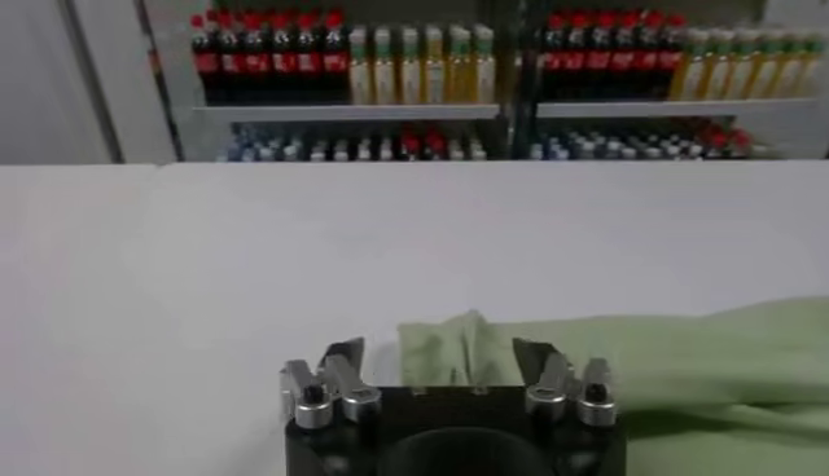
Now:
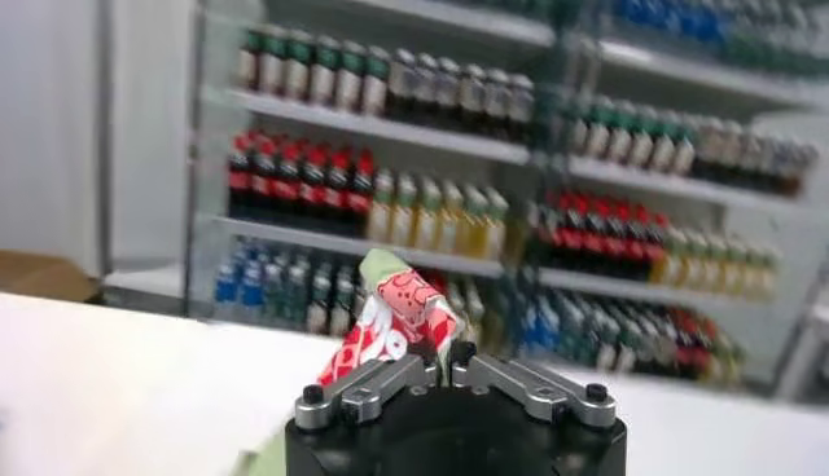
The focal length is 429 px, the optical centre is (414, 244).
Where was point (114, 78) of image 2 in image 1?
out of view
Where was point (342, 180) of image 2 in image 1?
[311, 41]
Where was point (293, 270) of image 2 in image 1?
[287, 150]
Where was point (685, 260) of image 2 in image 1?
[709, 63]
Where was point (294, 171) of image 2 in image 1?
[260, 41]
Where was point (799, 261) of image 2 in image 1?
out of view
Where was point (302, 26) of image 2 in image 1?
out of view
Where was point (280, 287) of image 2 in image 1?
hidden
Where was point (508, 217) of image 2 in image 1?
[496, 49]
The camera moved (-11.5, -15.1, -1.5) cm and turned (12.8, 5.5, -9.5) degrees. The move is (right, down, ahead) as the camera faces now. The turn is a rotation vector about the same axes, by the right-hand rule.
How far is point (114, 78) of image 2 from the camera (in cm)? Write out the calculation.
In image 1: out of view, so can't triangulate
Depth by eye ≈ 169.0 cm
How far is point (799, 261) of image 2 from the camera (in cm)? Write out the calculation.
In image 1: out of view, so can't triangulate
Depth by eye ≈ 142.7 cm
